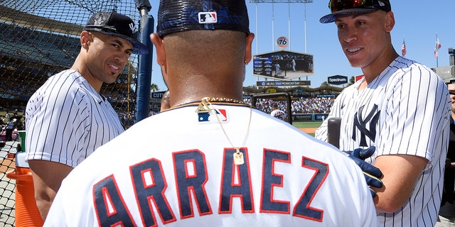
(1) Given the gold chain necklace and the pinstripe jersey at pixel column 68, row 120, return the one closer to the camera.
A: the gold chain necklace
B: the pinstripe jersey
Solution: A: the gold chain necklace
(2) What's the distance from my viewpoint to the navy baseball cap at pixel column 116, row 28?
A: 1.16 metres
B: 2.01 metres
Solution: B: 2.01 metres
